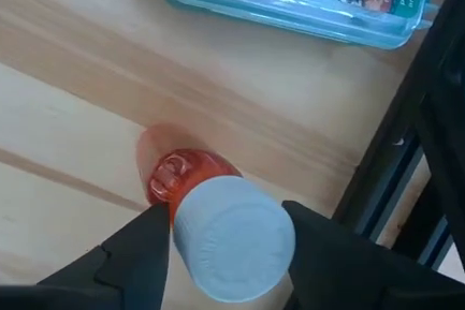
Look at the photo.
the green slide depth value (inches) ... Not in frame.
white cap position in the image ... <213, 211>
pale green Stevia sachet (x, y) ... No pale green Stevia sachet in this image.
